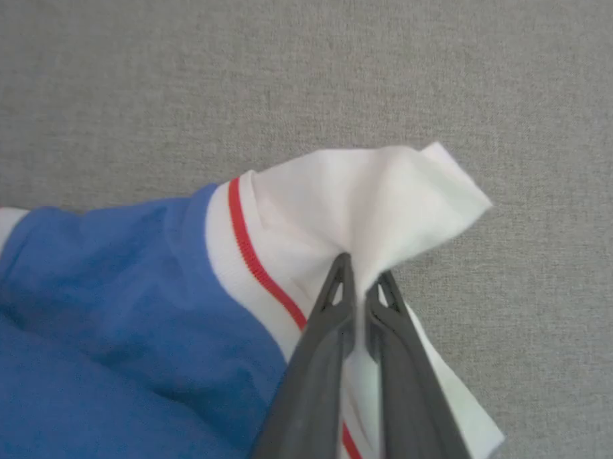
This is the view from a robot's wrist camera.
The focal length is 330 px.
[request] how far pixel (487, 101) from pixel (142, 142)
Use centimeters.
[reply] 15.7
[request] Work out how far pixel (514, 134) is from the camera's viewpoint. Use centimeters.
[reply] 14.8
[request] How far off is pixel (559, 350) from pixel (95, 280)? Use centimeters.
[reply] 19.3
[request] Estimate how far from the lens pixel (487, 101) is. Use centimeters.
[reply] 15.0
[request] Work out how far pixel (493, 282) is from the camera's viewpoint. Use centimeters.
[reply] 13.7
